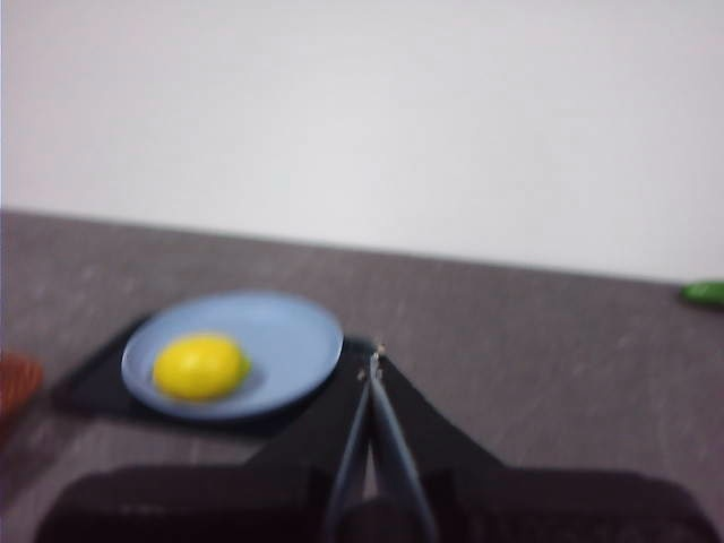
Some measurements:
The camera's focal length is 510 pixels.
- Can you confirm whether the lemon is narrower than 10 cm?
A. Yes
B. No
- A
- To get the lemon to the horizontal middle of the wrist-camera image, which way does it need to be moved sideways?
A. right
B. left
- A
